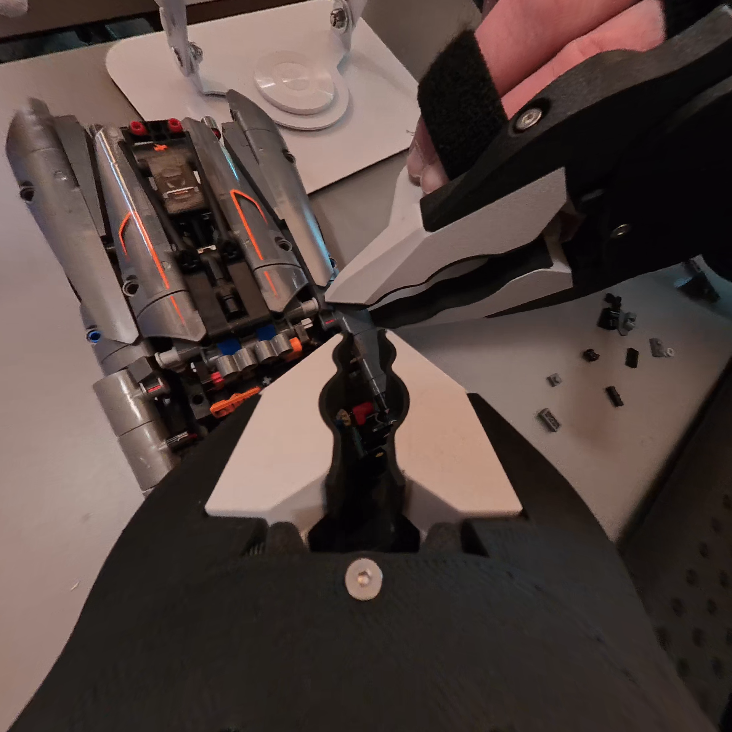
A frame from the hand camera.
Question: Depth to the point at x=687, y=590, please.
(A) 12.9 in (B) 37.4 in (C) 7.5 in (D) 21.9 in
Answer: C

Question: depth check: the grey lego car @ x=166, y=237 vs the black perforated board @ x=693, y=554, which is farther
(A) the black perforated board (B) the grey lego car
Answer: A

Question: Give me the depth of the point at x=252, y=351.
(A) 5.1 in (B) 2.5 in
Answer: A

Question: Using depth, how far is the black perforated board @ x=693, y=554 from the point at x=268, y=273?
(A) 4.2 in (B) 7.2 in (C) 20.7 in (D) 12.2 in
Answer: D

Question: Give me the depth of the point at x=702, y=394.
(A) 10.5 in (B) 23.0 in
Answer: A

